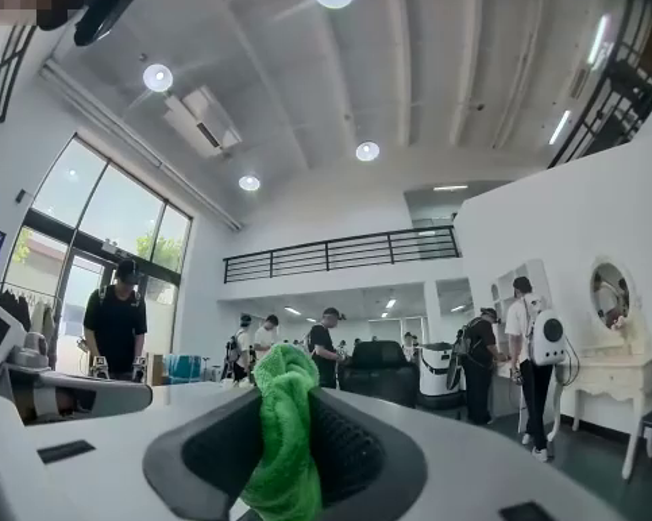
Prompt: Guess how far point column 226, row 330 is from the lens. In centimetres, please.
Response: 512.3 cm.

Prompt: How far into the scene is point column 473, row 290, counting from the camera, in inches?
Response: 146.9 in.

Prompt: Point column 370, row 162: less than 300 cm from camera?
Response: Nope.

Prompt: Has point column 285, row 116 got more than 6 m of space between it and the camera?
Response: Nope.

